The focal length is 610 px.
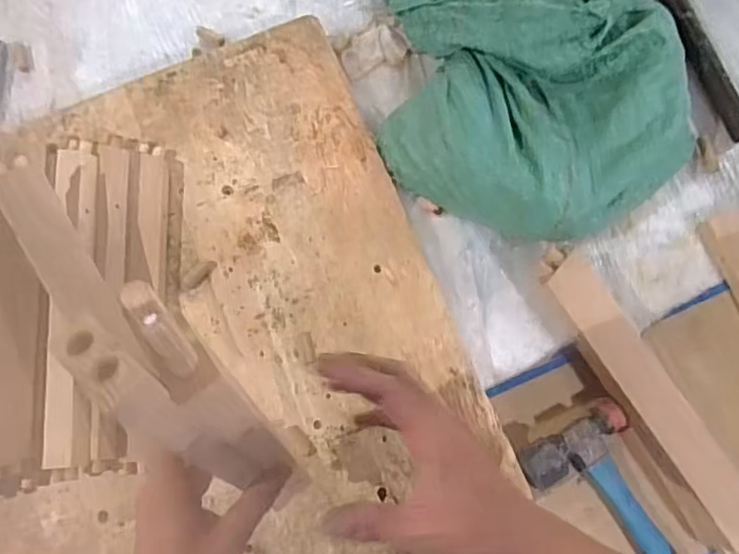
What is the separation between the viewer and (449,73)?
2.251 ft

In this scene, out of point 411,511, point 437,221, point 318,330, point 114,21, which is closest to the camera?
point 411,511

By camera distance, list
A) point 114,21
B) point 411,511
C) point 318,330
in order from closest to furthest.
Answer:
point 411,511 < point 318,330 < point 114,21

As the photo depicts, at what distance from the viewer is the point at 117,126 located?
715 mm

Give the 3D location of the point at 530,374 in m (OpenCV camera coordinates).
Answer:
(0.183, 0.113, 0.685)

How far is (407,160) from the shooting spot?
70.5 cm

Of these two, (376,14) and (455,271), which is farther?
(376,14)

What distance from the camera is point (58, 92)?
0.776m

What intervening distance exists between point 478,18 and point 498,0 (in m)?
0.025

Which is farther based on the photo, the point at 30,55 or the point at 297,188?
the point at 30,55

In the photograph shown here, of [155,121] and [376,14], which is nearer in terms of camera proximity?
[155,121]

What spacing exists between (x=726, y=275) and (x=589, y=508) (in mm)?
309

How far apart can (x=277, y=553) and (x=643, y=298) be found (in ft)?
1.622

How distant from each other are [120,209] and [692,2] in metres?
0.723

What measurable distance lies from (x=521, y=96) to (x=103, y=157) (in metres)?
0.442

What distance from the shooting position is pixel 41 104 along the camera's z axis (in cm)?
77.0

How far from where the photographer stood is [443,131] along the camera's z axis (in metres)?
0.673

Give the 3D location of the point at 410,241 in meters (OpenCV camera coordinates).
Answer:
(0.047, -0.035, 0.687)

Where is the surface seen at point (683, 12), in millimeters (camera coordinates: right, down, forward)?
(375, -309, 779)

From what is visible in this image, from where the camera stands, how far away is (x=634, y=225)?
734 millimetres

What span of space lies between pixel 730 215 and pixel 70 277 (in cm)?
71.2

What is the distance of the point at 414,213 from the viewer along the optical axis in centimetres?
72.3

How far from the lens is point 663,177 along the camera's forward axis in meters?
0.681
